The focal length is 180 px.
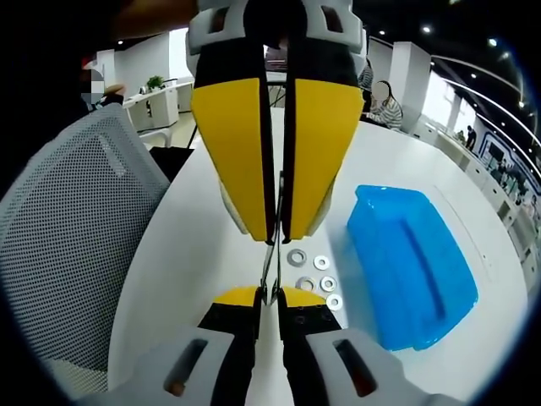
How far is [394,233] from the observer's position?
190 millimetres

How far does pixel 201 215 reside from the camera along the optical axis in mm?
197

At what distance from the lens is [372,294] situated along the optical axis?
0.13 meters

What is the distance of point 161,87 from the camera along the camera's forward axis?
2.45 meters

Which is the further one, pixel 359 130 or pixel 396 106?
pixel 396 106

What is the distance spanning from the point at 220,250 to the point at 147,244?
0.09 m

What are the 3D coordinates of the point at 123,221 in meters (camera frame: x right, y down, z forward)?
(-0.186, 0.018, 0.168)

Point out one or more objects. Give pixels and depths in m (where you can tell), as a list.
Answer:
- blue rectangular plastic container [415,262]: 0.157 m
- thin metal tweezers [273,262]

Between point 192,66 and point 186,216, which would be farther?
point 186,216

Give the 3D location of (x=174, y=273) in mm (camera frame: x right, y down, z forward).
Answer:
(-90, 62, 140)

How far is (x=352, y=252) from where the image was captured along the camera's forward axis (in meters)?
0.17

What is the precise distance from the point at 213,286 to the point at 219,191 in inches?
5.08

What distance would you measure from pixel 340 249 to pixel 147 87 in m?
3.99

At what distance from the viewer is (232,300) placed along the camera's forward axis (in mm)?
84

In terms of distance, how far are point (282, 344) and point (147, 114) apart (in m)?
3.82

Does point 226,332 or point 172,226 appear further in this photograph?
point 172,226

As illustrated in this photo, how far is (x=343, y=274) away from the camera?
0.503 feet

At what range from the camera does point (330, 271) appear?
0.15 metres
